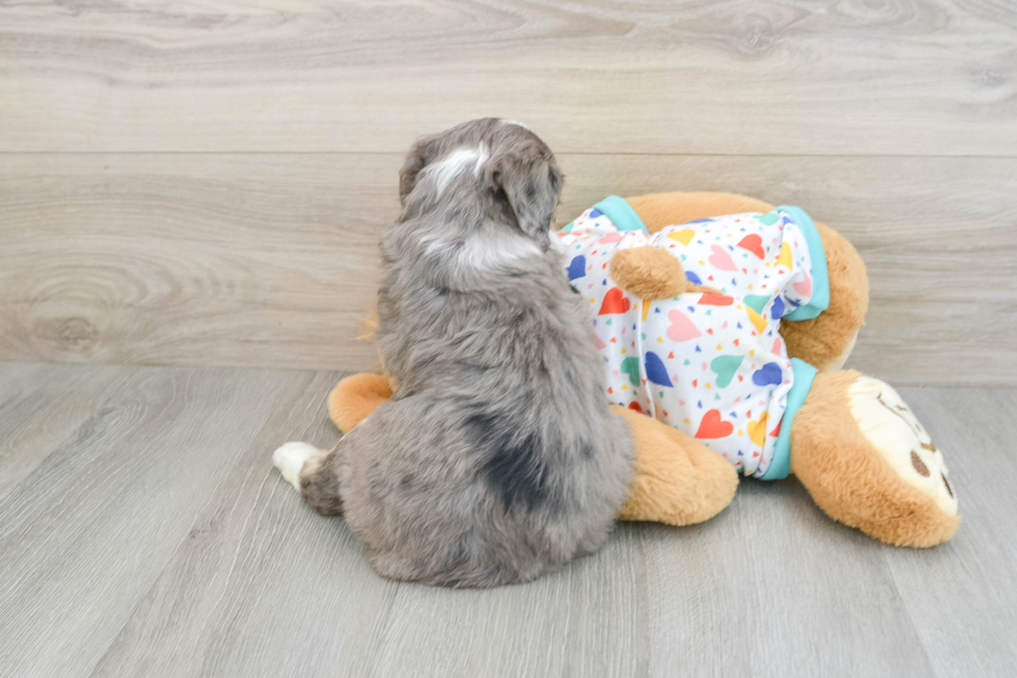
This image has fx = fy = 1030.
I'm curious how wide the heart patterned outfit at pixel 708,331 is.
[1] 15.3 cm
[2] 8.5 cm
[1]
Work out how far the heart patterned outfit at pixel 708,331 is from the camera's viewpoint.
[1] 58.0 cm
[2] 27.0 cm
[1]
